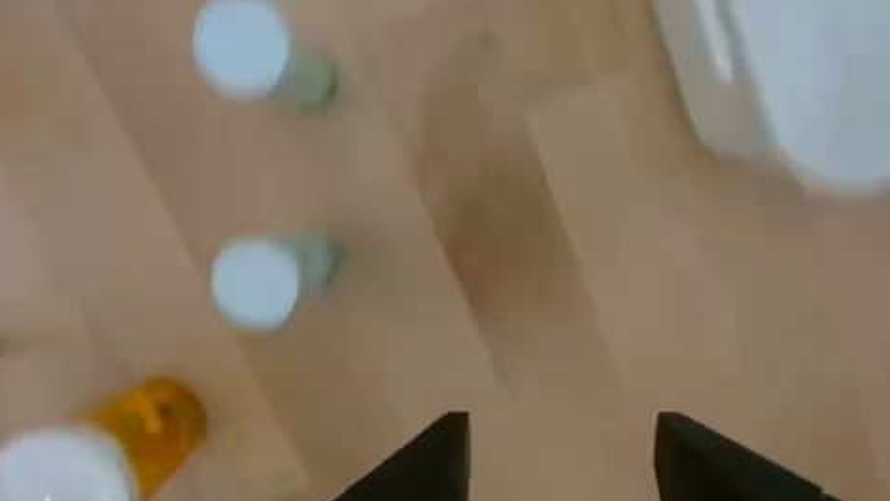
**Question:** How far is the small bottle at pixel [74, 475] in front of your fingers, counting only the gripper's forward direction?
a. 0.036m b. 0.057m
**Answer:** b.

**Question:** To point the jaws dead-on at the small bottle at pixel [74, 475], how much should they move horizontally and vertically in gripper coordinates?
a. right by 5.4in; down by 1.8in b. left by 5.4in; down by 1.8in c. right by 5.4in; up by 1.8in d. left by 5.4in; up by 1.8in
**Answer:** b.

